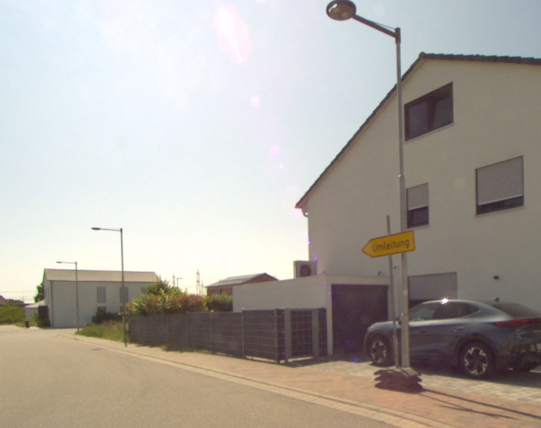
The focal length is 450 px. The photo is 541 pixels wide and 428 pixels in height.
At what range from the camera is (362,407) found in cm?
666

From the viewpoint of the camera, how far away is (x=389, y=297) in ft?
47.7

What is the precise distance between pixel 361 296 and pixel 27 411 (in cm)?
923

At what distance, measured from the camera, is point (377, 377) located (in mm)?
9224

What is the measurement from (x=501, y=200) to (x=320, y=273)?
8183 mm

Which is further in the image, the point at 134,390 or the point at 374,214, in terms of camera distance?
the point at 374,214

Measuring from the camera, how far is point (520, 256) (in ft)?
36.1

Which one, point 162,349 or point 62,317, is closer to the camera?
point 162,349

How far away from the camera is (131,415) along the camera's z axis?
7.45 metres

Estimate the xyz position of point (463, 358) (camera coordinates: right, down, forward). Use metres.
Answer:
(3.75, 2.73, 8.02)

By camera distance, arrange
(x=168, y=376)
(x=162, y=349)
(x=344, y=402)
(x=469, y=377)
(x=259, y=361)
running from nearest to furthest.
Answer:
(x=344, y=402) → (x=469, y=377) → (x=168, y=376) → (x=259, y=361) → (x=162, y=349)

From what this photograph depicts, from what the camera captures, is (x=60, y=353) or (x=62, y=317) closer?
(x=60, y=353)

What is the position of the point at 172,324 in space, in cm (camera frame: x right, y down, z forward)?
(-417, 484, 2000)

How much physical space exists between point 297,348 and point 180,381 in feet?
10.7

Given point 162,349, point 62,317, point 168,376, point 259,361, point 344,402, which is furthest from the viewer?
point 62,317

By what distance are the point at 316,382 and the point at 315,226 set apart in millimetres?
10261

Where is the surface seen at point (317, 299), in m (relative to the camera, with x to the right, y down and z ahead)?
(1.45, 2.53, 13.38)

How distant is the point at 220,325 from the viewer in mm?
15526

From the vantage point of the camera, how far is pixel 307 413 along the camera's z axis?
6.70 meters

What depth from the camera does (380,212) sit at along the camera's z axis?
51.6 ft

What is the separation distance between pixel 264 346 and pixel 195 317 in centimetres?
564

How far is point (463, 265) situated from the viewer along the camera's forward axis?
1245cm

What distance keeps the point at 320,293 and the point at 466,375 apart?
5.86m
